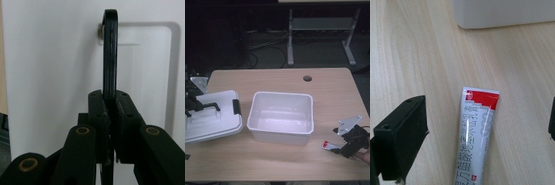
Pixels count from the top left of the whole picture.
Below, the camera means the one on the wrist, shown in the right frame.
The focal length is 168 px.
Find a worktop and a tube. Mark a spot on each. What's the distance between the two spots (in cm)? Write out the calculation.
Worktop: pixel (540, 69), depth ≈ 17.5 cm
Tube: pixel (475, 135), depth ≈ 13.4 cm
Gap in the image plane ≈ 9.0 cm
Depth gap = 17.5 − 13.4 = 4.1 cm
Distance = √(gap in the image plane² + depth gap²) = √(9.0² + 4.1²) = 9.9 cm
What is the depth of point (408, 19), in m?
0.175
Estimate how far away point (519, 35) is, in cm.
18.3
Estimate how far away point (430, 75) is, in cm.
16.2
